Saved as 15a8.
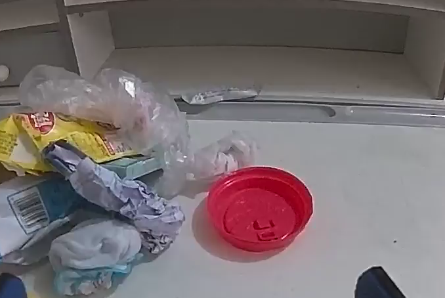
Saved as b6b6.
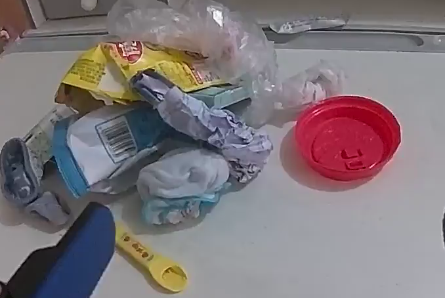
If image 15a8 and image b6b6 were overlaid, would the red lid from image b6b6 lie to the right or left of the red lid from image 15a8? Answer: right
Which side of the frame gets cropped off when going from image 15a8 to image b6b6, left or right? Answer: right
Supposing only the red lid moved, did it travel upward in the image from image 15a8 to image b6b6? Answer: yes
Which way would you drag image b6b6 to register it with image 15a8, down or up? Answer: down
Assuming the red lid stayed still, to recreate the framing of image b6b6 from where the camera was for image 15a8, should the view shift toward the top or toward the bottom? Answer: toward the bottom
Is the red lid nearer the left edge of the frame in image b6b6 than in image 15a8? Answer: no
